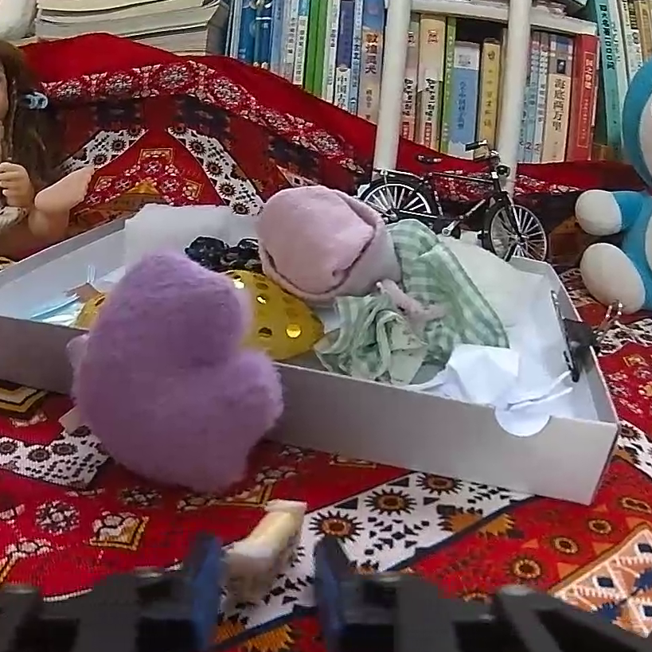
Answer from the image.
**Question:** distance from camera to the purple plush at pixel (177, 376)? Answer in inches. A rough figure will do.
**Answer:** 7 in

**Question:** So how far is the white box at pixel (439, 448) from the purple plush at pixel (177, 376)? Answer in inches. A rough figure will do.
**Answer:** 4 in

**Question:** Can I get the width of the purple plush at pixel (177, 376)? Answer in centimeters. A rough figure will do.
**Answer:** 7 cm

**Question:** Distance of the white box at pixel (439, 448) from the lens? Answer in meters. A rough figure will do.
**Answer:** 0.20 m

